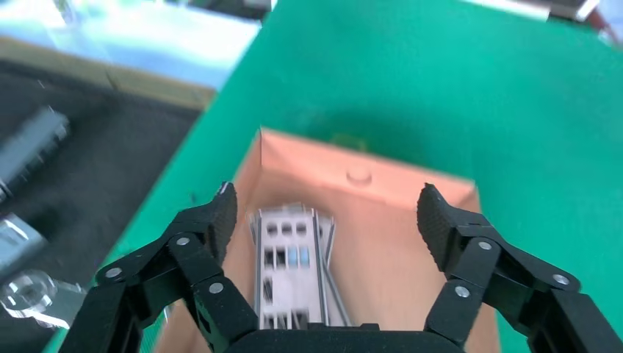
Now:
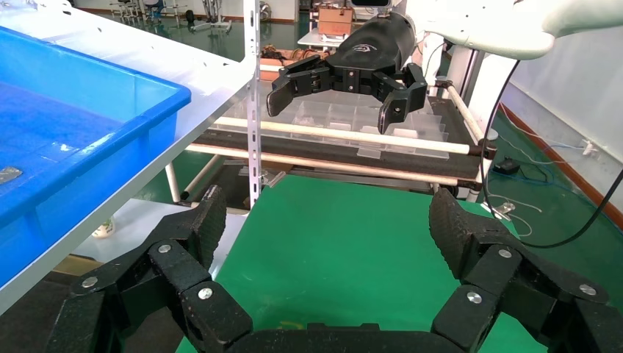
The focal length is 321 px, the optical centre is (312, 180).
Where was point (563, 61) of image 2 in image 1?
out of view
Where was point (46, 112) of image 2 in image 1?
out of view
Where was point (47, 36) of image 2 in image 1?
out of view
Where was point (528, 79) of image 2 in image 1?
out of view
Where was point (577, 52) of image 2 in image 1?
out of view
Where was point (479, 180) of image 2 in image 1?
[583, 16]
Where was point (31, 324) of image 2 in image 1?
out of view
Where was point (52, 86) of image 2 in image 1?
out of view
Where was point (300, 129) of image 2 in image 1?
out of view
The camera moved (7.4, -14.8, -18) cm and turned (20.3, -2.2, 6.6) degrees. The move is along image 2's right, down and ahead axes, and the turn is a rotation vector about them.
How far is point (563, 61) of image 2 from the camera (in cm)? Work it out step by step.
Match in image 1: out of view, so can't triangulate
Depth by eye ≈ 238.3 cm
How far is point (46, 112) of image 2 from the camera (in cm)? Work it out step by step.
Match in image 1: out of view, so can't triangulate
Depth by eye ≈ 36.8 cm
